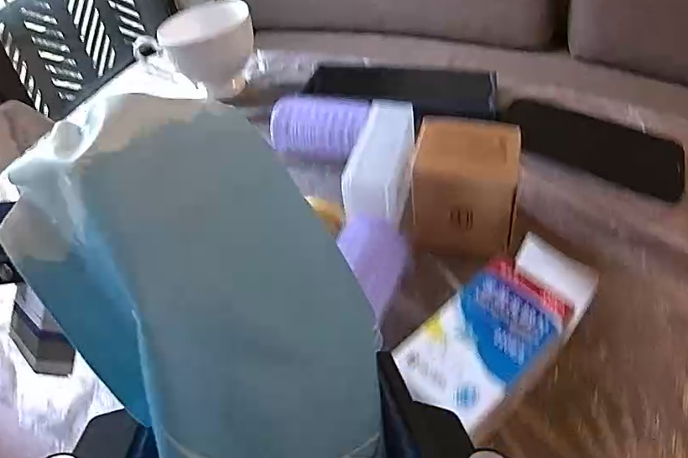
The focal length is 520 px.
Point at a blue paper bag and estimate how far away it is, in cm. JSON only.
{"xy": [216, 337], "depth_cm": 8.5}
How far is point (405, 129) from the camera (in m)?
0.30
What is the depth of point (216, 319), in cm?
8.5
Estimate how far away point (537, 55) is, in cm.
111.8
